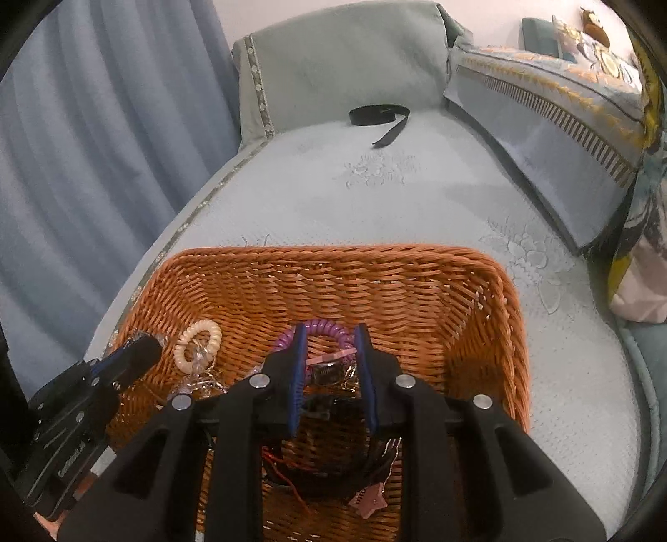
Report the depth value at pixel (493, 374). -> 0.102 m
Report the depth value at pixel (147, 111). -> 0.459 m
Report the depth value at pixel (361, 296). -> 0.176 m
